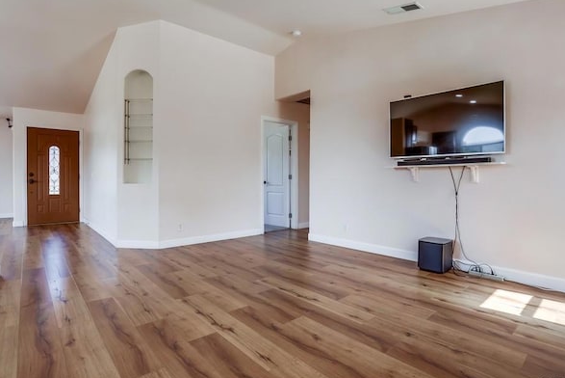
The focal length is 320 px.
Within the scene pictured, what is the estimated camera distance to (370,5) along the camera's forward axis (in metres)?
3.68

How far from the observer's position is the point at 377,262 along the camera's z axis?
3997mm

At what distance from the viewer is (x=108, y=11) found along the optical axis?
14.2 feet

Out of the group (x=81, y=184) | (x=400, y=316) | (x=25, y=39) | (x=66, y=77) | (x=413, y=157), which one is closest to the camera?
(x=400, y=316)

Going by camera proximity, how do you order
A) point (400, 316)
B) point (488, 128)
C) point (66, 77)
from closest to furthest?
point (400, 316) < point (488, 128) < point (66, 77)

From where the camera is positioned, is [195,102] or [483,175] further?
[195,102]

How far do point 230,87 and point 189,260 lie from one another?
10.0ft

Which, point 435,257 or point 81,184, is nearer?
point 435,257

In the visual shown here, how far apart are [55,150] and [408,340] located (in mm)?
8900

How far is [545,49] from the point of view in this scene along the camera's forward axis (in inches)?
118

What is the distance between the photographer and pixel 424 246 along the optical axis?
3601mm

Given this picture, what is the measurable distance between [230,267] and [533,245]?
10.6 feet

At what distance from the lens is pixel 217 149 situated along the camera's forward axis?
17.7ft

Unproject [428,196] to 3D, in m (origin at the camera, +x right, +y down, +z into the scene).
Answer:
(1.82, 0.09, 3.89)

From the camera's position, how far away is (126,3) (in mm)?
4164

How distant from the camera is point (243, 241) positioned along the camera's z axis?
5.33 metres

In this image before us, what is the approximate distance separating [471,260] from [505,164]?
44.3 inches

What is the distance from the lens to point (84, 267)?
391 cm

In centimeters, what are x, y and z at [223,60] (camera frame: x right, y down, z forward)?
(-99, -219, 541)

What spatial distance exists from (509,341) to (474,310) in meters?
0.50

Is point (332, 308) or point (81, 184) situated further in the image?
point (81, 184)

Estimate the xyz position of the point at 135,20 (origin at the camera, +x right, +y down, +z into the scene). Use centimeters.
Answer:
(-213, -243, 463)

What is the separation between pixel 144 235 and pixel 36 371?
312cm
